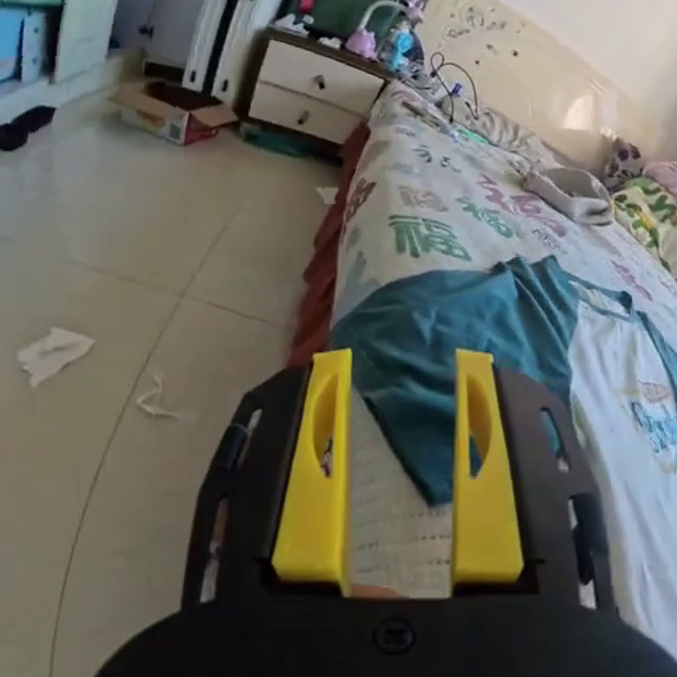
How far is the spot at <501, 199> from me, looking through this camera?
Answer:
0.656 m
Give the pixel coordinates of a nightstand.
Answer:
<308, 88>
